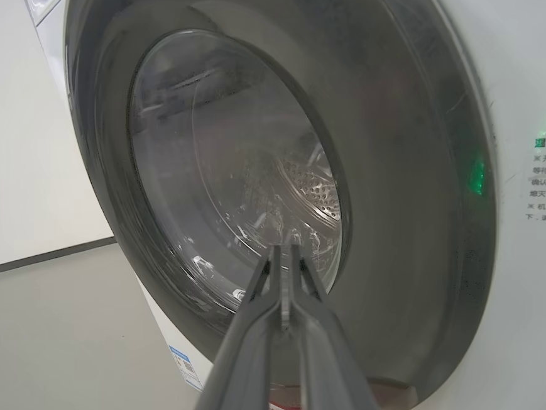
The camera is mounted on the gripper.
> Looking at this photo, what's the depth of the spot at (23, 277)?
About 1384 millimeters from the camera.
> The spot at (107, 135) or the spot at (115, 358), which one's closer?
The spot at (107, 135) is nearer the lens.
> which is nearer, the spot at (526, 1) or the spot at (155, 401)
That's the spot at (526, 1).
